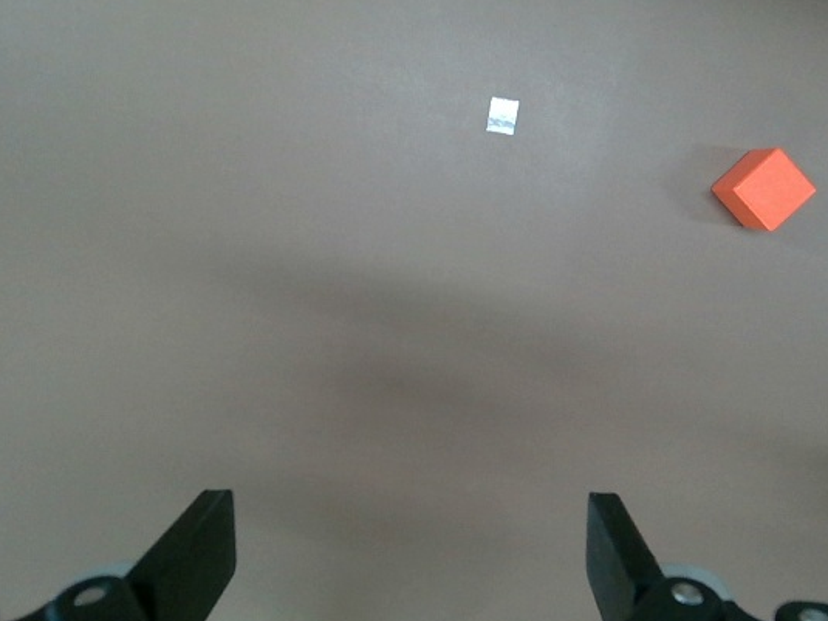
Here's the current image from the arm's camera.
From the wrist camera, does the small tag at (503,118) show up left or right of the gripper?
right
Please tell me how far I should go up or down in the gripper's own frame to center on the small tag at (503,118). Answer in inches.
up: 7
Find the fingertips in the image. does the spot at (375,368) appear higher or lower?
higher
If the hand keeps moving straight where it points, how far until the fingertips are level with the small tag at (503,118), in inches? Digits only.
15
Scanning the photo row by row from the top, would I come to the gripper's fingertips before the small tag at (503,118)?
no
